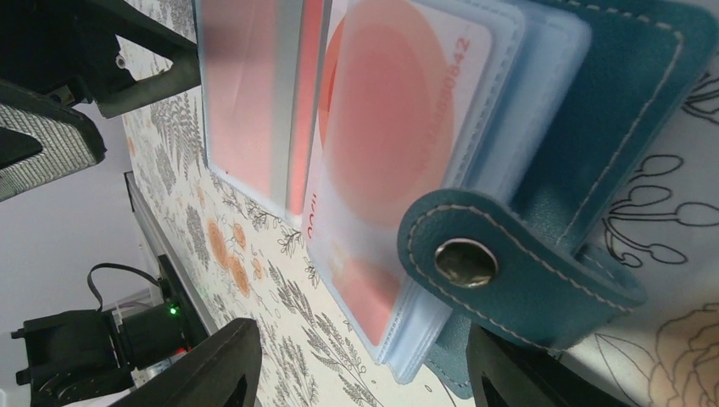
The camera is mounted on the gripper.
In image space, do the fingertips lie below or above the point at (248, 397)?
above
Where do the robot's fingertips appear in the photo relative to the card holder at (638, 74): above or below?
below
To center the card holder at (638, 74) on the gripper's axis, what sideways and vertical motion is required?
right: 0.043 m; up: 0.066 m
